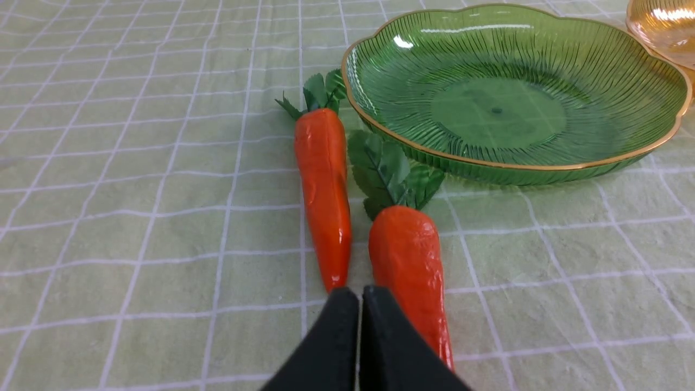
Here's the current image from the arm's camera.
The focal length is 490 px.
whether the point at (x=171, y=197) is farther from the viewer than the point at (x=423, y=247) yes
Check which of the point at (x=352, y=212) and the point at (x=367, y=298) is farther from the camera. the point at (x=352, y=212)
Which is the more faraway one, the point at (x=535, y=21) or the point at (x=90, y=246)? the point at (x=535, y=21)
From where this photo was taken, how far away is the point at (x=347, y=163)? (Unit: inches) approx. 13.1in
